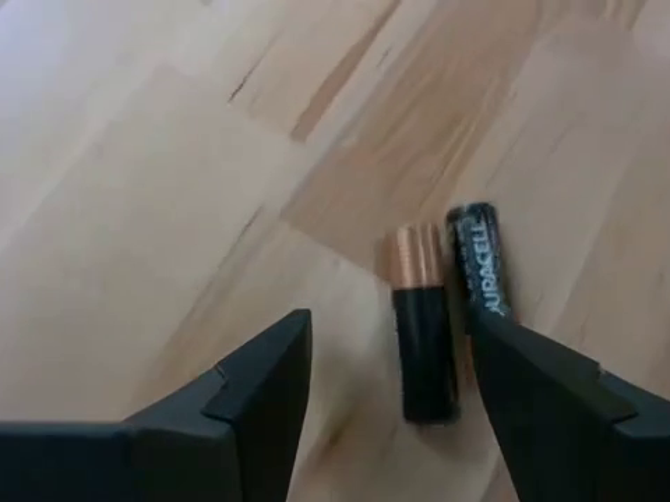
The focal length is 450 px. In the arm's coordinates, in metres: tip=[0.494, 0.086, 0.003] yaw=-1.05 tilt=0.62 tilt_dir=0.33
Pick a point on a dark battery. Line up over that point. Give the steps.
Dark battery: pixel (430, 406)
Spot straight below the gripper: (397, 333)
Gap right in the image ~ 0.008 m
Gap up in the image ~ -0.017 m
Image right, in the arm's axes = (cos(yaw), sin(yaw)) = (cos(-1.05), sin(-1.05)) = (0.498, -0.867)
Image up, in the arm's axes = (-sin(yaw), cos(yaw)) = (0.867, 0.498)
Move = gap right * image right + gap up * image up = 0.008 * (0.498, -0.867) + (-0.017) * (0.867, 0.498) = (-0.011, -0.015) m
Goal = tip + move = (0.494, 0.086) + (-0.011, -0.015) = (0.483, 0.071) m
Distance to move = sqrt((-0.011)**2 + (-0.015)**2) = 0.019 m
Lined up before moving (within 0.02 m)? 0.019 < 0.02, so yes
